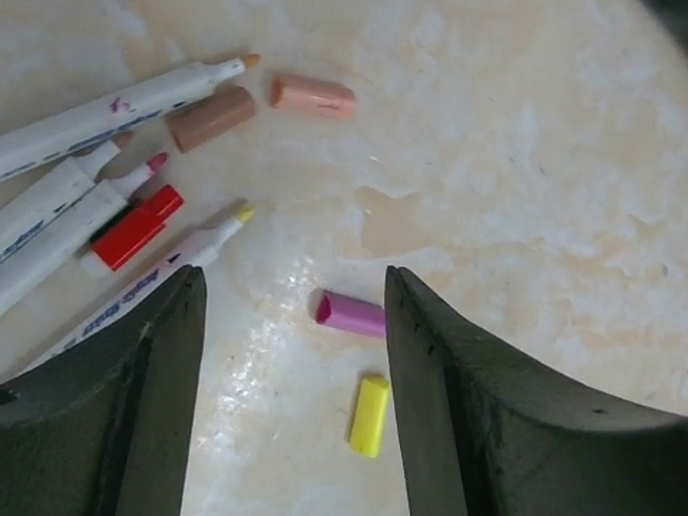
If a printed copy of the photo were rotated by 180 degrees twice, where would the red cap near 121,242 be, right or left?
Answer:
left
With y growing downward, would a filter keeping objects whose y is greater than the y of the red cap near 121,242 keep the yellow cap near 374,386?
Answer:
yes
Leave the leftmost of the two items and take the other. Which one gets taken, the red cap near 121,242 or the yellow cap near 374,386?
Answer:
the yellow cap
